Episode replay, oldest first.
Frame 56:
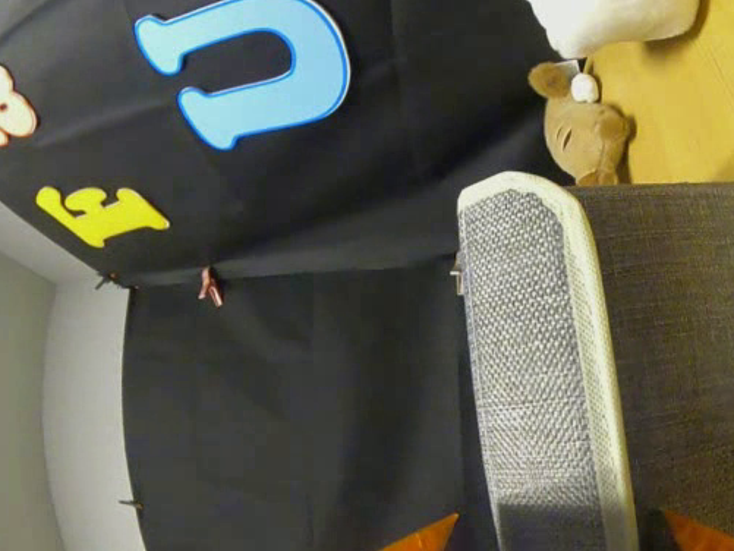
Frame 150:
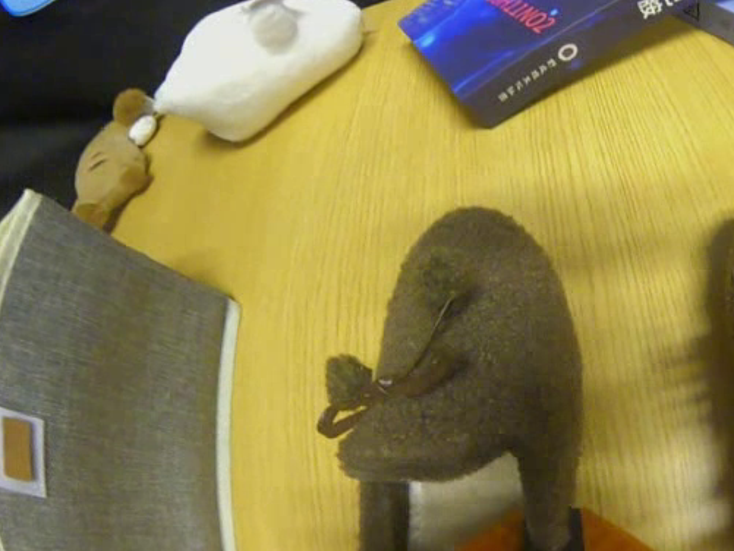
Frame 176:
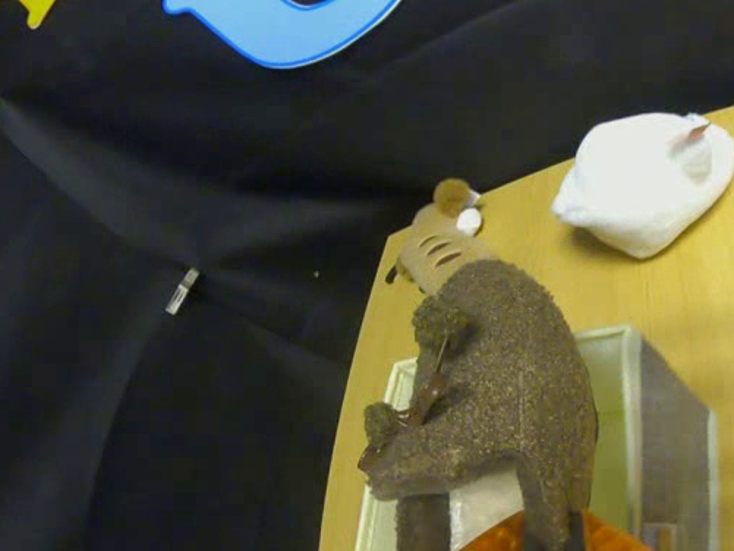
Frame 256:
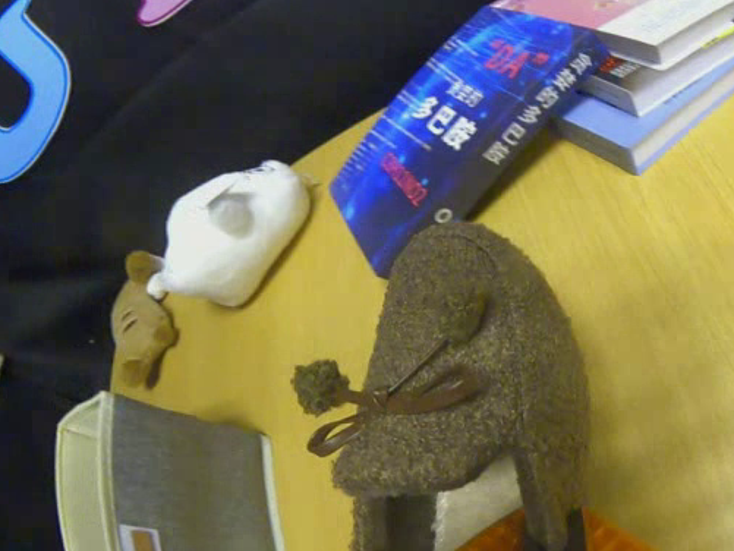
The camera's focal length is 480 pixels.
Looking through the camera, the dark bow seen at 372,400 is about 14.3cm away.
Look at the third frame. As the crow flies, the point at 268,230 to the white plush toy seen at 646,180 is 74.2cm.
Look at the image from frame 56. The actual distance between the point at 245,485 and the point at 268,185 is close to 78.7cm.
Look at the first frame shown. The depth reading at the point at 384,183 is 96.7cm.
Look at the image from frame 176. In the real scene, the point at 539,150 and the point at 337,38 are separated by 35.3cm, point to point.
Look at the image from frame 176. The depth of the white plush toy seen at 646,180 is 35.4cm.
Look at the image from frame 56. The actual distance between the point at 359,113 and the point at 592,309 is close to 72.0cm.
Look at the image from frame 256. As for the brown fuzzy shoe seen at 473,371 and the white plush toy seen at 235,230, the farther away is the white plush toy.
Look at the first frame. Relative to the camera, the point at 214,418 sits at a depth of 116.2cm.
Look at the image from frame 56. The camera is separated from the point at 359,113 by 76.3cm.
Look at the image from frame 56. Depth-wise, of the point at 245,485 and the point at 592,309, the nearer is the point at 592,309.
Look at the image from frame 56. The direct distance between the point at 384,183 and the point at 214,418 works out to 77.4cm.
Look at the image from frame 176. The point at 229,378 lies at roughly 95.5cm from the camera.
